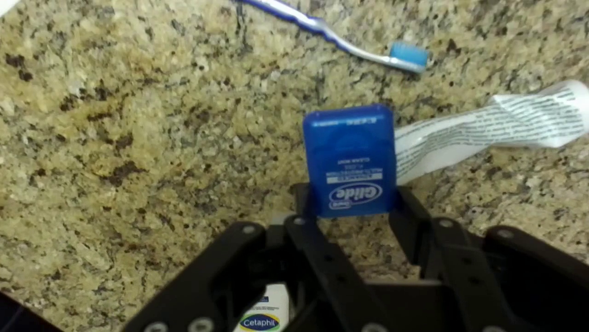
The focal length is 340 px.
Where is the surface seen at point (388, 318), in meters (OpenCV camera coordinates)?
(0.020, 0.032, 0.073)

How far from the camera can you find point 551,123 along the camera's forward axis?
206 mm

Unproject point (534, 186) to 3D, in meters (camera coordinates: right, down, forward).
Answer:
(0.181, 0.014, 0.255)

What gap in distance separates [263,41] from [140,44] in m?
0.08

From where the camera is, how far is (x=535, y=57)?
0.728 ft

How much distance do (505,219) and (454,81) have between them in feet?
0.39

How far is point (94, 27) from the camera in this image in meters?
0.22

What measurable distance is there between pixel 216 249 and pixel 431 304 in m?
0.06

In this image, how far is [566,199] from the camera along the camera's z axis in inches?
10.18

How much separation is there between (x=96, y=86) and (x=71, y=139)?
0.05 metres

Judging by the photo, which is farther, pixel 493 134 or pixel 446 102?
pixel 446 102

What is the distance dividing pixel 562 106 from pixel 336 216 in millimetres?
154

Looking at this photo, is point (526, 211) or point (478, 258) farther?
point (526, 211)

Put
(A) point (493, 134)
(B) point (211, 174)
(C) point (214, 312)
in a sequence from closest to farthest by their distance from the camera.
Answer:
(C) point (214, 312) → (A) point (493, 134) → (B) point (211, 174)

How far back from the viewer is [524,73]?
0.23 metres

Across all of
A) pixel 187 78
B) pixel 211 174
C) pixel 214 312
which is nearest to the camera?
pixel 214 312

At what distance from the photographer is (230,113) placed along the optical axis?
241mm

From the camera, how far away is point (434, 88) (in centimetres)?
23.0

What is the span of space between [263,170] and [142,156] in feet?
0.30

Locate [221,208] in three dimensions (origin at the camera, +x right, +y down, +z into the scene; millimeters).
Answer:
(-58, 33, 270)

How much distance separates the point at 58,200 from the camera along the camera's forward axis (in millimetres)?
272

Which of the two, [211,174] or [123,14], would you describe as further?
[211,174]

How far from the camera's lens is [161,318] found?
79 mm
